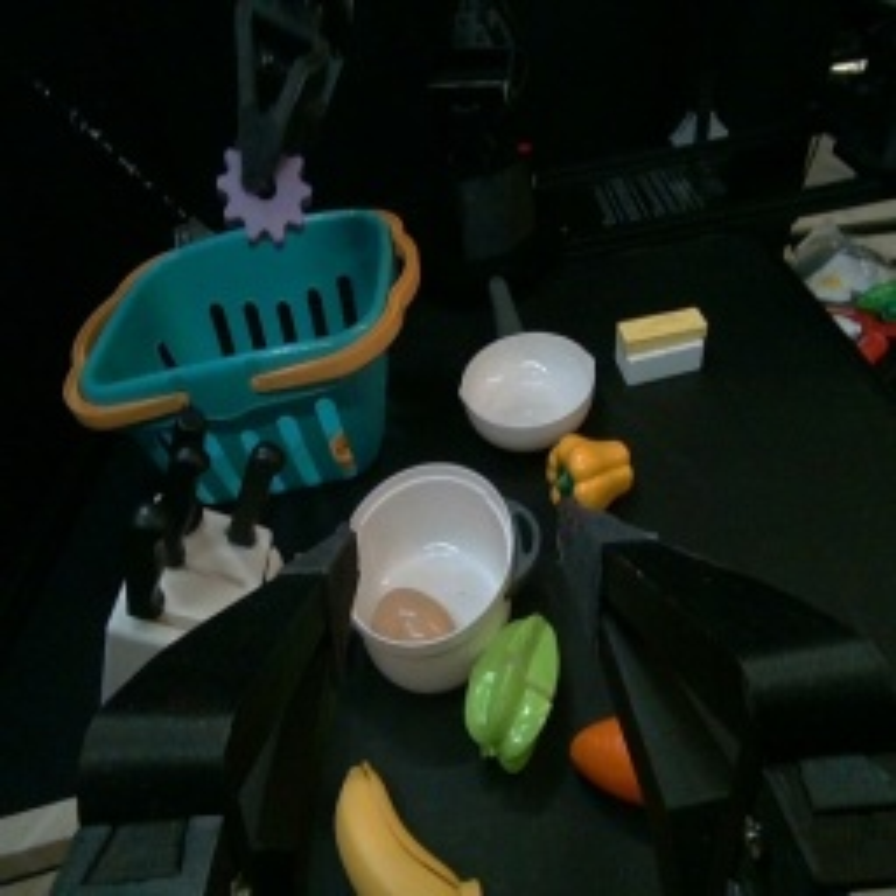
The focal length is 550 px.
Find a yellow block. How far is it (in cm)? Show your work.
Position in the image: (656, 341)
Opposite edges: (618, 355), (704, 337)
Apparent size = sqrt((704 - 618)^2 + (355 - 337)^2) = 88 px
Real size: about 7.7 cm
Depth = focal length * real size / apparent size = 550 * 7.7 / 88 = 48.1 cm
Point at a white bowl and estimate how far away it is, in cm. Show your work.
Position in the image: (530, 390)
Opposite edges: (473, 430), (553, 332)
Apparent size = sqrt((553 - 473)^2 + (430 - 332)^2) = 127 px
Real size: about 11.6 cm
Depth = focal length * real size / apparent size = 550 * 11.6 / 127 = 50.2 cm
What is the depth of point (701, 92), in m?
0.742
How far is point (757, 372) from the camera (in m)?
0.492
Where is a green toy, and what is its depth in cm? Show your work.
Position in the image: (509, 684)
Opposite edges: (472, 669), (552, 705)
Apparent size = sqrt((552 - 472)^2 + (705 - 669)^2) = 88 px
Real size: about 4.8 cm
Depth = focal length * real size / apparent size = 550 * 4.8 / 88 = 30.0 cm
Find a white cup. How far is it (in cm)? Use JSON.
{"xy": [432, 565], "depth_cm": 41.4}
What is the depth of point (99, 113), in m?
0.643
